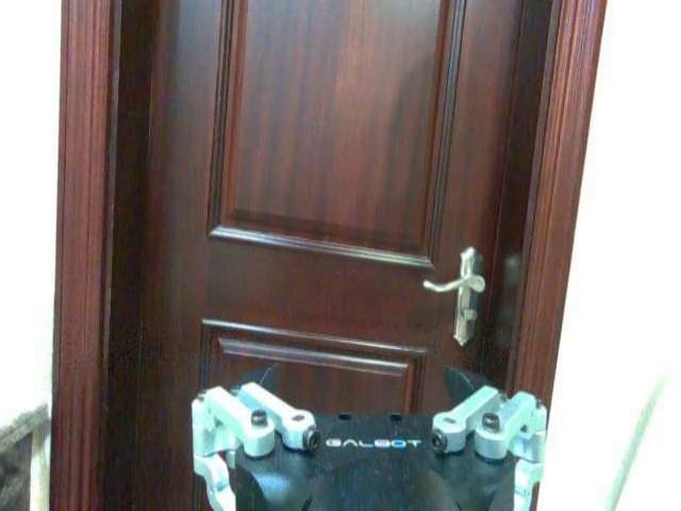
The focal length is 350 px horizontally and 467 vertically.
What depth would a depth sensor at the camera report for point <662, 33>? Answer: ~22.5 inches
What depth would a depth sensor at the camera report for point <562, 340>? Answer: ~23.5 inches
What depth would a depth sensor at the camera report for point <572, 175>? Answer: ~21.9 inches
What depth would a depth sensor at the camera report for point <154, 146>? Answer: ~24.4 inches
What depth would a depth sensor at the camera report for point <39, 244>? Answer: ~21.4 inches
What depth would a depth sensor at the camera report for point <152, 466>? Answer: ~26.2 inches
